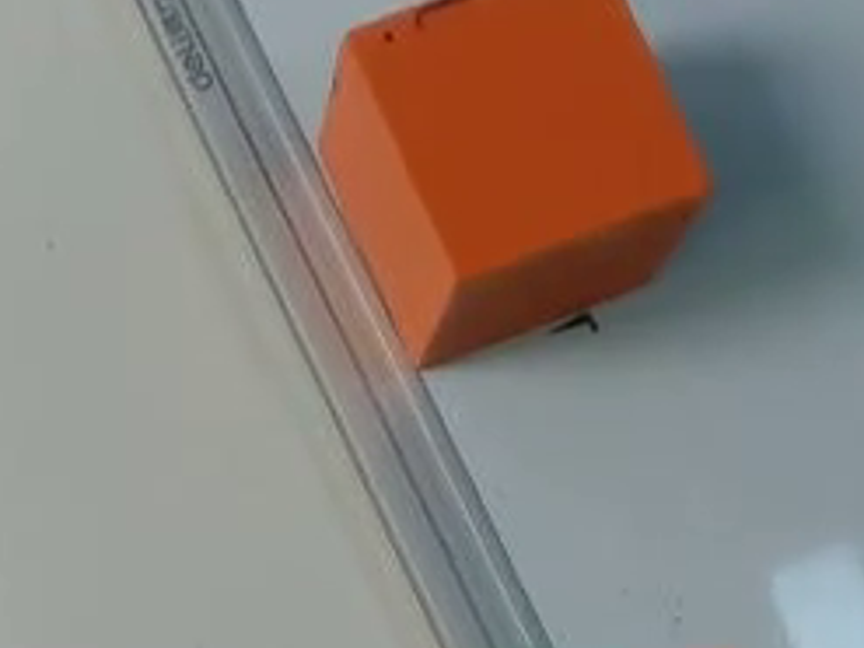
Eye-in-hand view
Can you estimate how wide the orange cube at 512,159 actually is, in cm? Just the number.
6.5
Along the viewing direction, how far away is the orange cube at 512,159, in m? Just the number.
0.372
